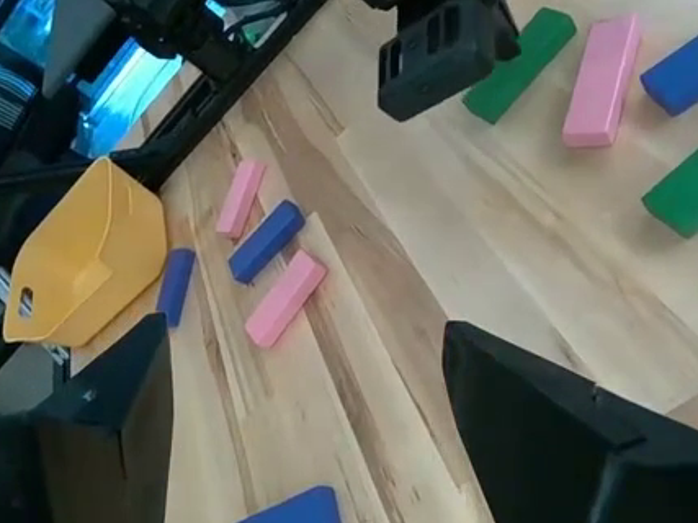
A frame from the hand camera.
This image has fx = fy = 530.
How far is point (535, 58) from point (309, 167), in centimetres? About 19.2 cm
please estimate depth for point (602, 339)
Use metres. About 0.266 m
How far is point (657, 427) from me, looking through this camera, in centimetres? About 6.7 cm
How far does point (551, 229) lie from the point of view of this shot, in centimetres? About 30.2 cm
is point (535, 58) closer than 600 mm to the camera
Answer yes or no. Yes
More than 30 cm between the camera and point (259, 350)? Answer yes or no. Yes
